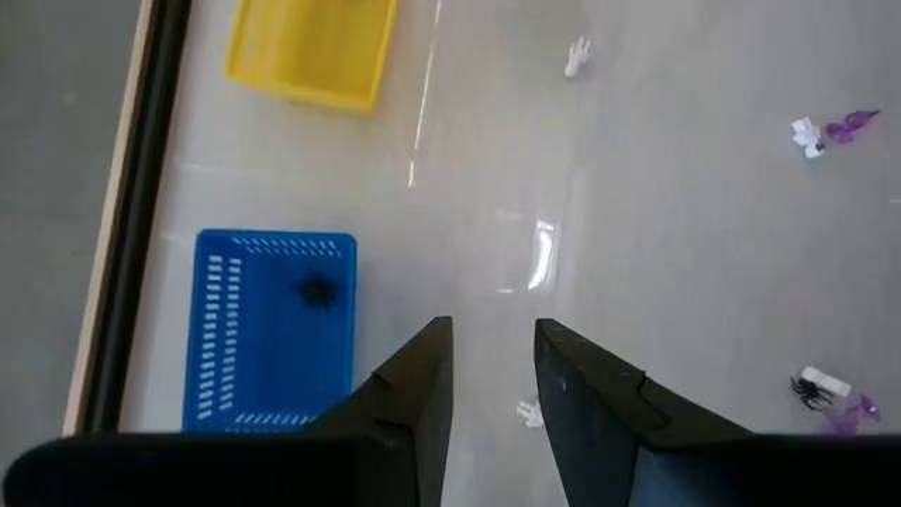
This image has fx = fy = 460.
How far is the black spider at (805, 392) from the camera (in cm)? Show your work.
Real size: about 3.4 cm
Edge pixels: (791, 383), (827, 405)
Apparent size = sqrt((827 - 791)^2 + (405 - 383)^2) = 42 px
Depth = focal length * real size / apparent size = 460 * 3.4 / 42 = 37.2 cm
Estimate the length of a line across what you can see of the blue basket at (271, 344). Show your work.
Real size: about 11.5 cm
Edge pixels: (190, 329), (352, 336)
Apparent size = sqrt((352 - 190)^2 + (336 - 329)^2) = 162 px
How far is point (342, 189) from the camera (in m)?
0.382
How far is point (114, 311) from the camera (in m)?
0.356
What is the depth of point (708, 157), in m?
0.389
